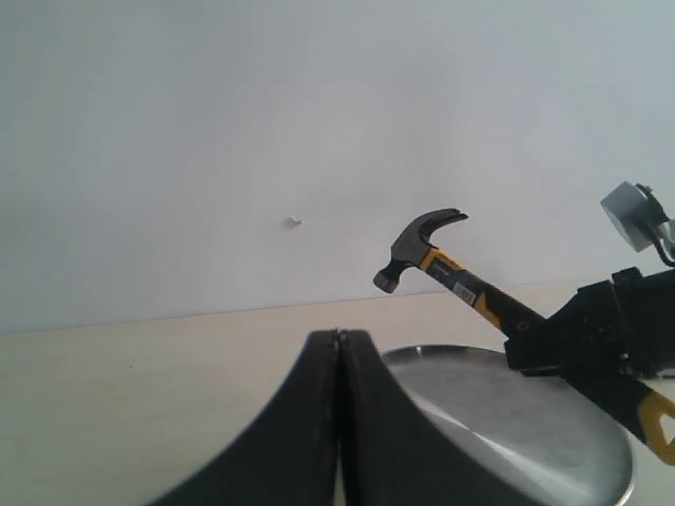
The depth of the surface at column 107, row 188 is 24.1 inches.
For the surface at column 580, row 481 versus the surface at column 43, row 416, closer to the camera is the surface at column 580, row 481.
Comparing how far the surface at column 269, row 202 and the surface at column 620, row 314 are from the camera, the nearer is the surface at column 620, row 314.
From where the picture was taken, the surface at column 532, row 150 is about 29.1 inches away.
